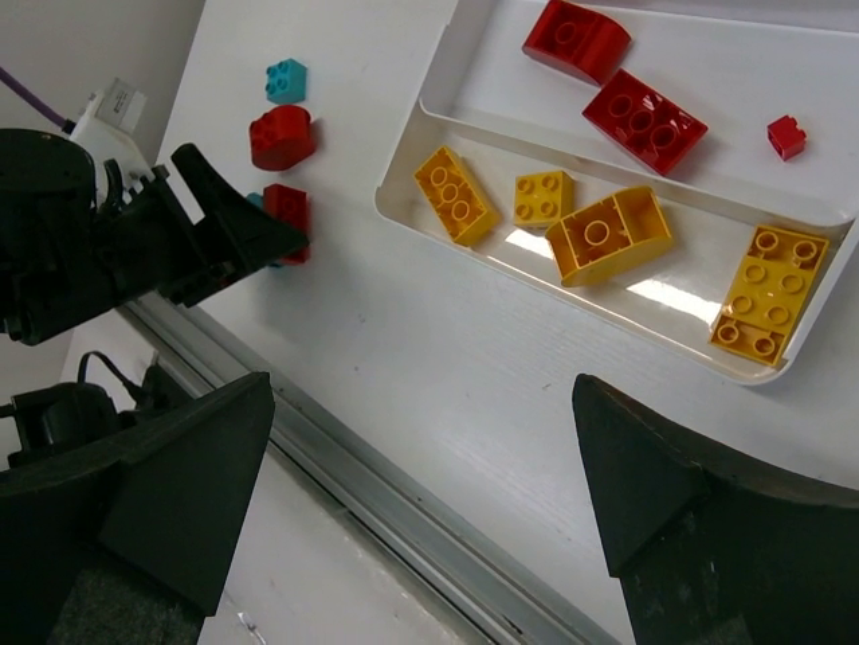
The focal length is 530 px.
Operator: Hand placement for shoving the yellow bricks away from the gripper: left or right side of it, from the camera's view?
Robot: left
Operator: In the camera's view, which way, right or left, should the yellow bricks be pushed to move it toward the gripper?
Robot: left
